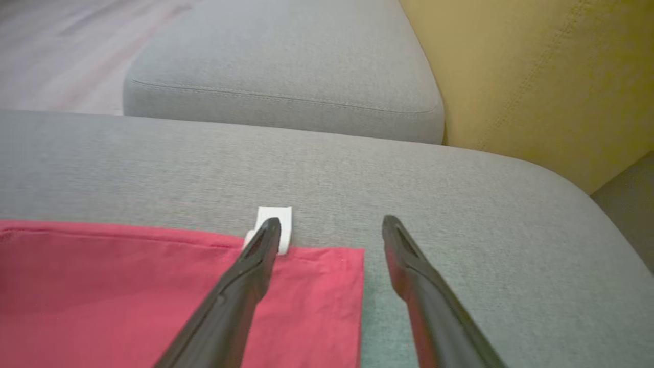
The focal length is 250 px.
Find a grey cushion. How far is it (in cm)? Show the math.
Location: (307, 65)
Edges: (146, 47), (431, 73)
Size in the image = sqrt((431 - 146)^2 + (73 - 47)^2) = 286 px
Physical size: about 49.8 cm
Depth = focal length * physical size / size in the image = 250 * 49.8 / 286 = 43.5 cm
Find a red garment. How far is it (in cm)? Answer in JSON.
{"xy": [105, 284], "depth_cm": 14.0}
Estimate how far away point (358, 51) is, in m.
0.442
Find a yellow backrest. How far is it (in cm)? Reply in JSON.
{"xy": [541, 63], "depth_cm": 30.0}
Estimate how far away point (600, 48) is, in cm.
26.4
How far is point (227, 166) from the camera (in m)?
0.226
